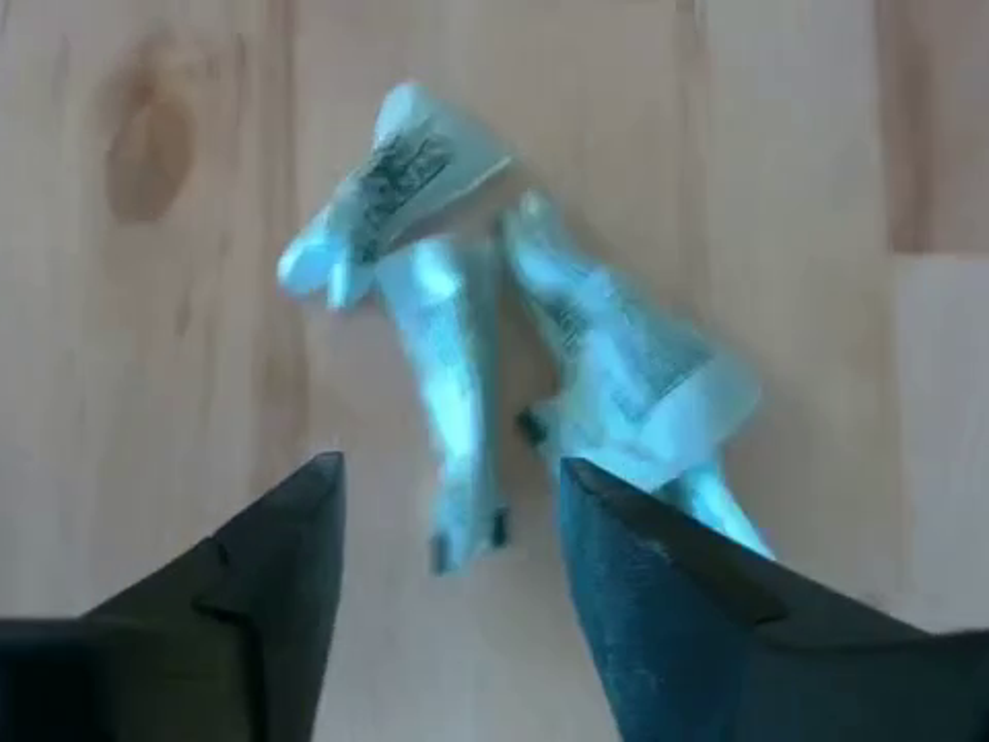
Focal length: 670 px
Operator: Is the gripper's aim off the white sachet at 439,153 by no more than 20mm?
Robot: No.
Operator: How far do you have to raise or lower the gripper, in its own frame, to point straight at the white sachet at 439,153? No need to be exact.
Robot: Go 5cm up.
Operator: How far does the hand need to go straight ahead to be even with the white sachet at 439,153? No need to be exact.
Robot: 4cm along the approach axis.
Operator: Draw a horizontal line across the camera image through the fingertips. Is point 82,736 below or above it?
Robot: In the camera image, point 82,736 is below the fingertips.
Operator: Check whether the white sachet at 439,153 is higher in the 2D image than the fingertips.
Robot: Yes.
